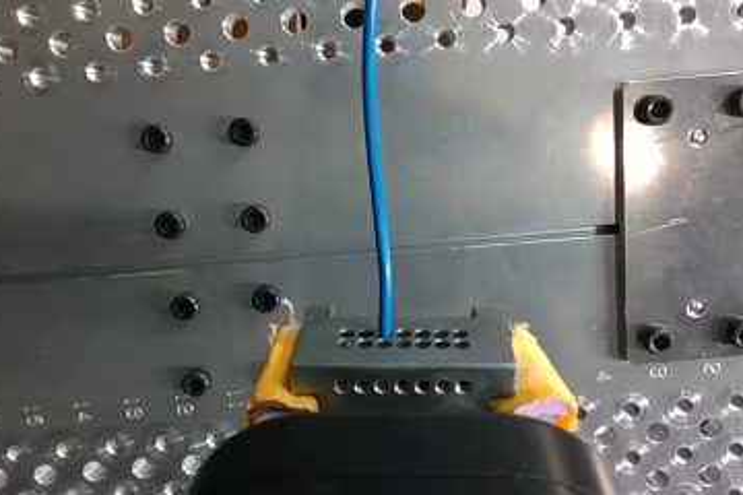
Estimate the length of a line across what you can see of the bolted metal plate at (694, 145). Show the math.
Actual size ~ 9.9 cm
Edge pixels: (694, 77), (694, 357)
Apparent size = 357 - 77 = 280 px
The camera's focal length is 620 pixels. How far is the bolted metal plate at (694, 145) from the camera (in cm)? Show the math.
Depth = focal length * actual size / apparent size = 620 * 9.9 / 280 = 21.9 cm
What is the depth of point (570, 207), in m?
0.22
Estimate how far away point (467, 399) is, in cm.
10.9
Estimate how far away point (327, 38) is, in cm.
21.1
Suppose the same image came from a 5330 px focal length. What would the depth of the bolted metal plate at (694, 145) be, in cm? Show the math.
Depth = focal length * actual size / apparent size = 5330 * 9.9 / 280 = 188.5 cm
